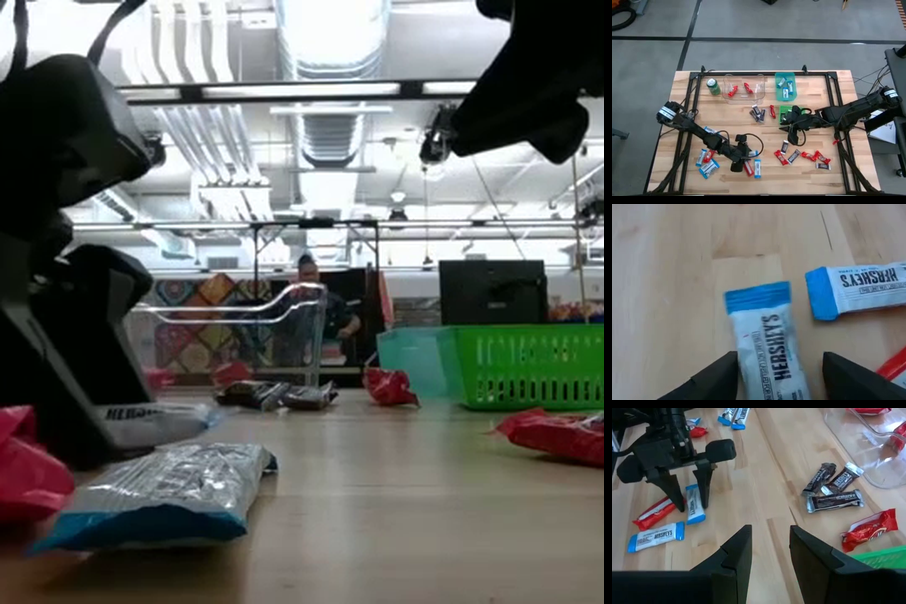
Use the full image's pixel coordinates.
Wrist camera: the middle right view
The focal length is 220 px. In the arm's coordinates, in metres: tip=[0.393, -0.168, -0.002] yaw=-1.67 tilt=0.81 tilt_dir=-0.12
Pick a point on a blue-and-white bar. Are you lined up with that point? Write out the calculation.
Blue-and-white bar: at (773, 361)
Where the gripper would land if lowered straight down: (781, 361)
Gap right in the image ≈ -0.006 m
Gap up in the image ≈ -0.005 m
Image right, in the arm's axes = (cos(yaw), sin(yaw)) = (cos(-1.67), sin(-1.67)) = (-0.099, -0.995)
Image up, in the arm's axes = (-sin(yaw), cos(yaw)) = (0.995, -0.099)
Move = gap right * image right + gap up * image up = -0.006 * (-0.099, -0.995) + (-0.005) * (0.995, -0.099) = (-0.004, 0.006) m
Target = tip + move = (0.393, -0.168) + (-0.004, 0.006) = (0.389, -0.162) m
Distance to move = sqrt((-0.004)^2 + 0.006^2) = 0.007 m
Lined up (within 0.02 m)? 0.007 < 0.02, so yes
